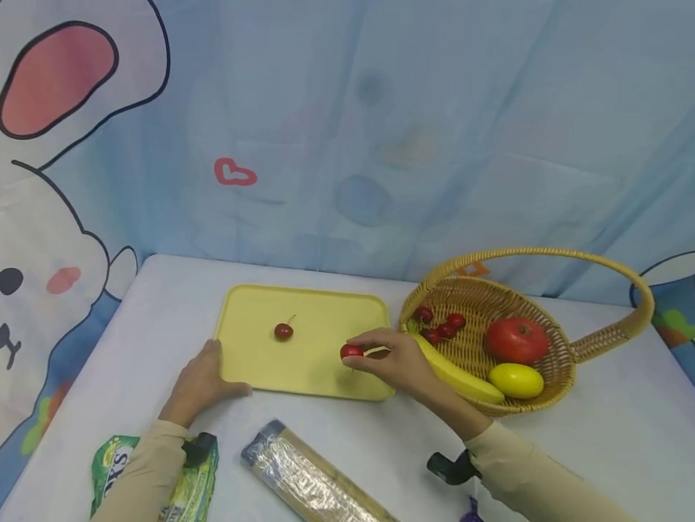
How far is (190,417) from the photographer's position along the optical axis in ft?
1.401

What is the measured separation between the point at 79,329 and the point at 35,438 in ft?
0.579

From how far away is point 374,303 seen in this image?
28.06 inches

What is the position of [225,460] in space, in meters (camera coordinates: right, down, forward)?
(-0.170, 0.310, 0.475)

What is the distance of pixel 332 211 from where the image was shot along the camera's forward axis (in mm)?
619

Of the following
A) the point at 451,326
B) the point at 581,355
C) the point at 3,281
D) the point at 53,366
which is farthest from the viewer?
the point at 451,326

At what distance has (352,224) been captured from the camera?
0.637 metres

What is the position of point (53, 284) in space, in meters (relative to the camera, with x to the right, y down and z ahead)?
(-0.430, 0.038, 0.454)

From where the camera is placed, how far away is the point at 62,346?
48.6 cm

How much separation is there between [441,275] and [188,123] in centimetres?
42.8

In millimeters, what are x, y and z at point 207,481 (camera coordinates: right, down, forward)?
(-185, 326, 446)

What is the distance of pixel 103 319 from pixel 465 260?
59.3 cm

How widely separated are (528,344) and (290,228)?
442 millimetres

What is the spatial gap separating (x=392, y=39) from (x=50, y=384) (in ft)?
2.287

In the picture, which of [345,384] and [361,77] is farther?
[345,384]

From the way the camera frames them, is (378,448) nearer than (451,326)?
Yes

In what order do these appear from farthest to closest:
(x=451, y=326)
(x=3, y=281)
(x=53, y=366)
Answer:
(x=451, y=326), (x=53, y=366), (x=3, y=281)

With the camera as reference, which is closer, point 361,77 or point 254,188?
point 361,77

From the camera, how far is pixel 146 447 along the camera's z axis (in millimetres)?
372

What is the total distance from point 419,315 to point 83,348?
587 mm

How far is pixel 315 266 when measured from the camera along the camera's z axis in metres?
0.739

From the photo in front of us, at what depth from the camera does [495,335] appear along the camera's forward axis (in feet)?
2.101

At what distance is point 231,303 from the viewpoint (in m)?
0.653
